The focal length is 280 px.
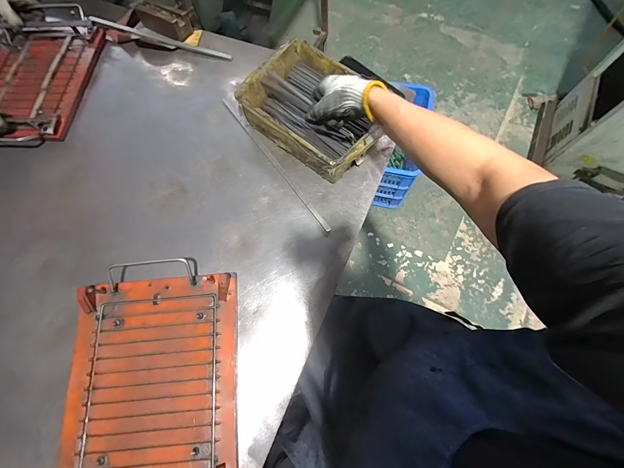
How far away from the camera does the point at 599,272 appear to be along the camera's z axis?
0.576ft

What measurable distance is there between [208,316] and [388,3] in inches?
77.70

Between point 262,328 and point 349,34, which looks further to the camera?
point 349,34

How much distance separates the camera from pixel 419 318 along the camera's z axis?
508mm

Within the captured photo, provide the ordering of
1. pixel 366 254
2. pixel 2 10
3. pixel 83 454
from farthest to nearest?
1. pixel 366 254
2. pixel 2 10
3. pixel 83 454

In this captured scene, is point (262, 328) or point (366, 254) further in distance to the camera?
point (366, 254)

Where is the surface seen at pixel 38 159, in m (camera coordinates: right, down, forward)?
(-0.538, -0.146, 0.555)

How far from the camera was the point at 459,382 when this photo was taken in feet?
0.752

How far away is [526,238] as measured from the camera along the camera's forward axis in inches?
9.09

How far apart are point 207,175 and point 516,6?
204.1cm

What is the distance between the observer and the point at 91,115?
59.4 cm

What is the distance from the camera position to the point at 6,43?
26.04 inches

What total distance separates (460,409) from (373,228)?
102.8cm

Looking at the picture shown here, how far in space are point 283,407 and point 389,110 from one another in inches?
17.70

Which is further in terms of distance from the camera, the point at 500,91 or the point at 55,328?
the point at 500,91

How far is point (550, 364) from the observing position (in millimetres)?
172

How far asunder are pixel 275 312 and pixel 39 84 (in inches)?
28.17

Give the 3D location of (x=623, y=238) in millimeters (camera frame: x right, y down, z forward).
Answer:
(192, 3, 174)

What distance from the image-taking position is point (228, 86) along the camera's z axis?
1.994 feet

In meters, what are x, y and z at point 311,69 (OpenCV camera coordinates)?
(-0.001, -0.323, 0.554)

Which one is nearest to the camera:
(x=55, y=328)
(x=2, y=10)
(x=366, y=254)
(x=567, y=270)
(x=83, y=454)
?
(x=567, y=270)

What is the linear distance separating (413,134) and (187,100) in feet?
1.617

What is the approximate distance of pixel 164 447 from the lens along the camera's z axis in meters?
0.391
